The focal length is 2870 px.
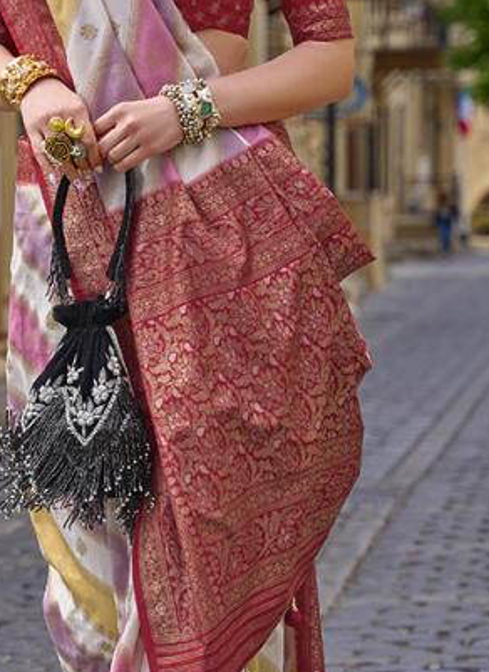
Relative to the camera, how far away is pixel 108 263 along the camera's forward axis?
14.1ft

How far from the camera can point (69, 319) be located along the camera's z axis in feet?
14.0

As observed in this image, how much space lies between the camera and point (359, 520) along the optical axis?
1063 cm

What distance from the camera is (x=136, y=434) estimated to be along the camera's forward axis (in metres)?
4.20

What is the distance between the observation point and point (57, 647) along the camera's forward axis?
4.34 m

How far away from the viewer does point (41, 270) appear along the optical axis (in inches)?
172

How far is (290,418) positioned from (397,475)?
8.09 metres

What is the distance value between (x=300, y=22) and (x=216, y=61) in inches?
6.9

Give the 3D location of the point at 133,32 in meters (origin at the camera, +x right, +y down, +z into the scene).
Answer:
(-0.17, -0.45, 4.28)

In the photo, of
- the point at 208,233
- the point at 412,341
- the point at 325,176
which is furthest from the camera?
the point at 325,176

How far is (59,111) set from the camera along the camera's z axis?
4233 millimetres

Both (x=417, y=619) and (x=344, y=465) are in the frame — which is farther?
(x=417, y=619)

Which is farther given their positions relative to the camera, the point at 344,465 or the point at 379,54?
the point at 379,54

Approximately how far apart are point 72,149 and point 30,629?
4.04m

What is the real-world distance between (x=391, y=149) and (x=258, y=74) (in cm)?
7015

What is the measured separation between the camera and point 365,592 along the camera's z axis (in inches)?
344

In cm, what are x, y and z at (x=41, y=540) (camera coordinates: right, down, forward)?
(-31, 31, 439)

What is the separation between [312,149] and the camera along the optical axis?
1476 inches

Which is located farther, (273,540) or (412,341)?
(412,341)

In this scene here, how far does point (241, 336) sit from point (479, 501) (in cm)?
710

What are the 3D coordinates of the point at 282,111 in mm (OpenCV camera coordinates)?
(57, -341, 4367)

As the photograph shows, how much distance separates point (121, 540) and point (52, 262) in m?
0.43

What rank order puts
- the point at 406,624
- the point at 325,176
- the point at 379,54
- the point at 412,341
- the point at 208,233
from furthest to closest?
the point at 379,54 → the point at 325,176 → the point at 412,341 → the point at 406,624 → the point at 208,233
